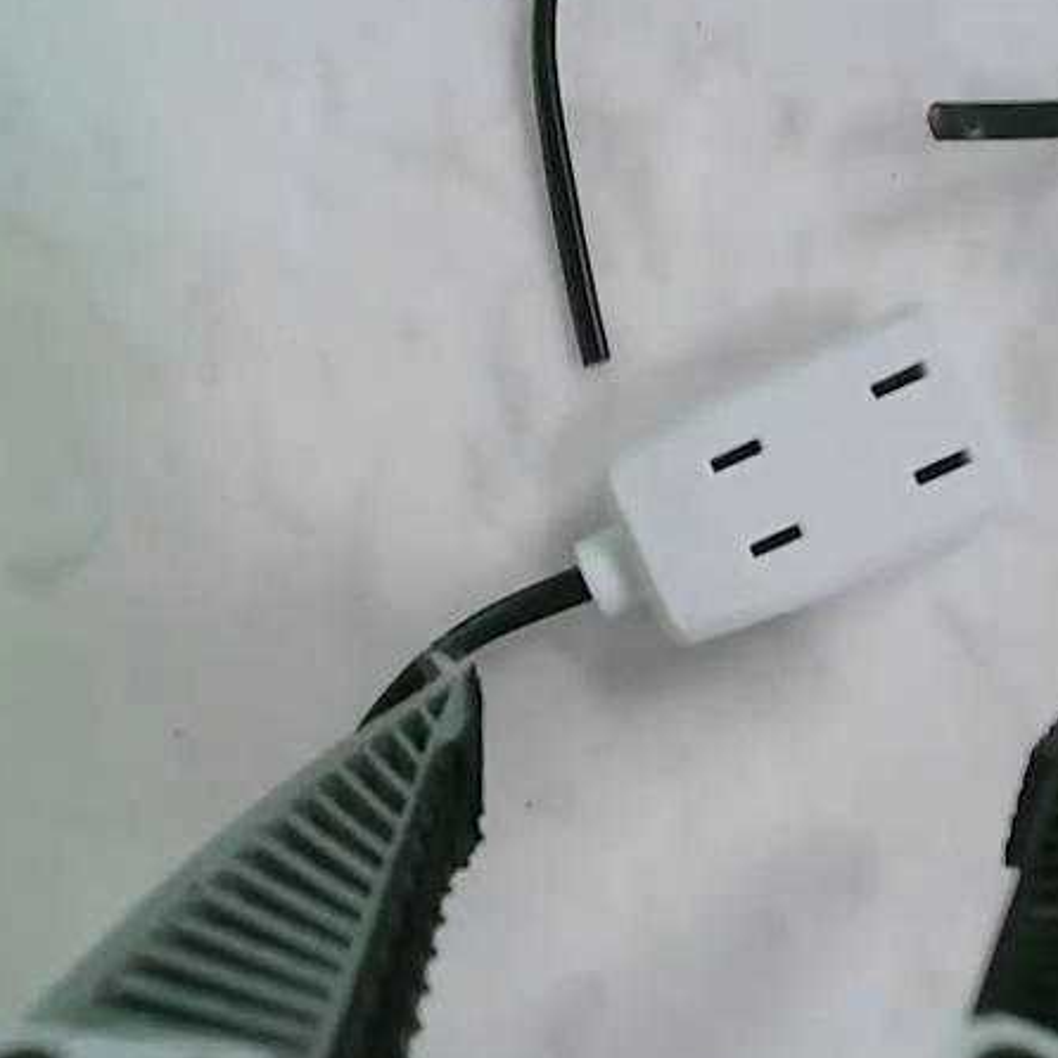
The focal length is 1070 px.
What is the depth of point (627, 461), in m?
0.136
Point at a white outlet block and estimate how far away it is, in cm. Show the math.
Position in the image: (810, 485)
Opposite edges: (584, 582), (990, 398)
Apparent size = √((990 − 584)² + (582 − 398)²) = 446 px
Real size ≈ 5.6 cm
Depth = focal length × real size ÷ apparent size = 1070 × 5.6 ÷ 446 = 13.4 cm
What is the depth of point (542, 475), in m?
0.156
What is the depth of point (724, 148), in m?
0.153
